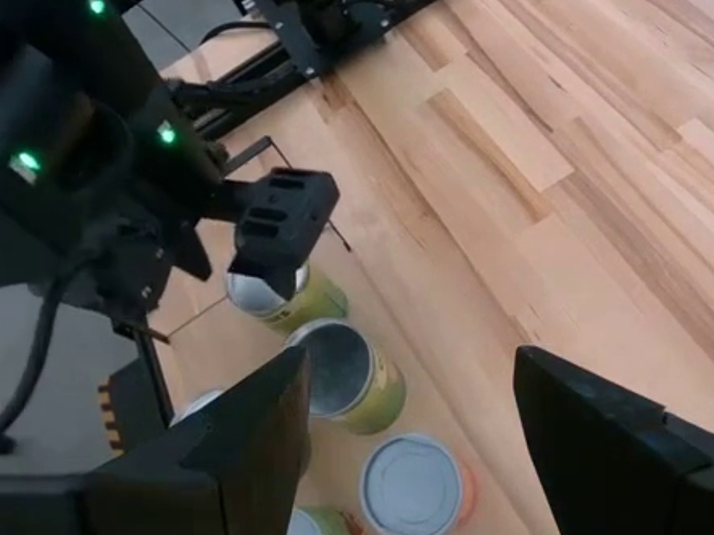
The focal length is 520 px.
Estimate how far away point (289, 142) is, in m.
0.640
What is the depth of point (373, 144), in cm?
60.0
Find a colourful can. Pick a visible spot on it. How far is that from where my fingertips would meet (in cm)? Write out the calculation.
Where the fingertips would meet: pixel (420, 364), depth ≈ 10.9 cm
Colourful can: pixel (418, 490), depth ≈ 32.1 cm
Ahead = object depth - fingertip depth = 32.1 - 10.9 = 21.2 cm
Right of the fingertips ≈ 1.9 cm
Down from the fingertips ≈ 11.4 cm
Straight-line distance = √(ahead² + right² + down²) = √(21.2² + 1.9² + 11.4²) = 24.1 cm
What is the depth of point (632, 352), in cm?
43.0
